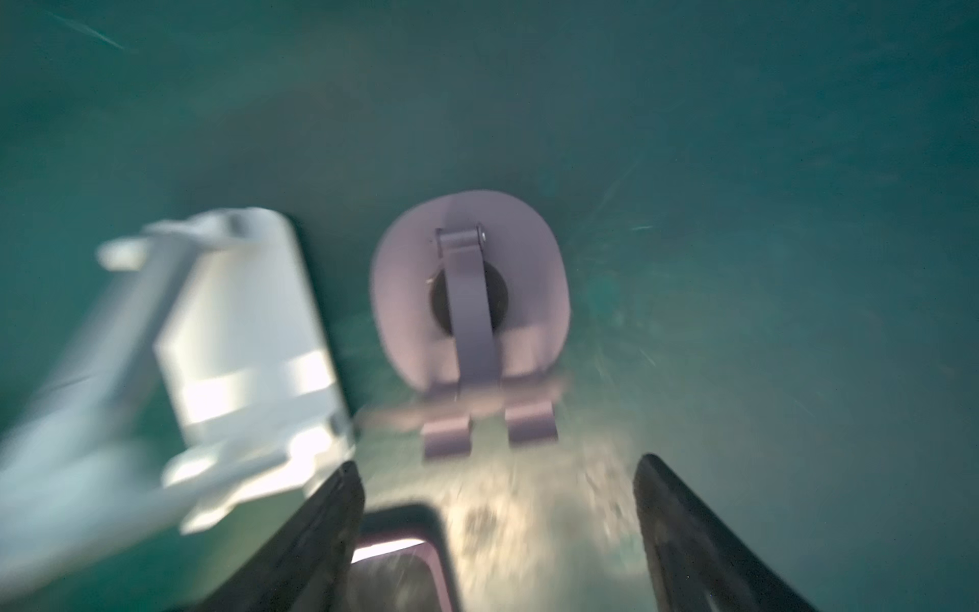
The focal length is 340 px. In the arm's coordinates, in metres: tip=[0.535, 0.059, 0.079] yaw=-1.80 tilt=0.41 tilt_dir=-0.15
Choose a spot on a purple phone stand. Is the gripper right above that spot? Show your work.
Purple phone stand: pixel (469, 297)
Spot straight below the gripper: (491, 400)
Gap right in the picture ~ -0.009 m
Gap up in the picture ~ 0.042 m
Picture right, in the arm's axes = (cos(yaw), sin(yaw)) = (cos(-1.80), sin(-1.80)) = (-0.227, -0.974)
Picture up, in the arm's axes = (-sin(yaw), cos(yaw)) = (0.974, -0.227)
Move = gap right * picture right + gap up * picture up = -0.009 * (-0.227, -0.974) + 0.042 * (0.974, -0.227) = (0.043, -0.001) m
New position = tip + move = (0.535, 0.059) + (0.043, -0.001) = (0.578, 0.058) m
Distance to move = sqrt(0.043**2 + (-0.001)**2) = 0.043 m
Lined up (within 0.02 m)? 0.043 >= 0.02, so no
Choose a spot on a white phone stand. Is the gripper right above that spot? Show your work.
White phone stand: pixel (238, 328)
Spot straight below the gripper: (491, 400)
Gap right in the picture ~ -0.107 m
Gap up in the picture ~ 0.029 m
Picture right, in the arm's axes = (cos(yaw), sin(yaw)) = (cos(-1.80), sin(-1.80)) = (-0.227, -0.974)
Picture up, in the arm's axes = (-sin(yaw), cos(yaw)) = (0.974, -0.227)
Move = gap right * picture right + gap up * picture up = -0.107 * (-0.227, -0.974) + 0.029 * (0.974, -0.227) = (0.053, 0.098) m
New position = tip + move = (0.535, 0.059) + (0.053, 0.098) = (0.588, 0.157) m
Distance to move = sqrt(0.053**2 + 0.098**2) = 0.111 m
Lined up (within 0.02 m)? 0.111 >= 0.02, so no
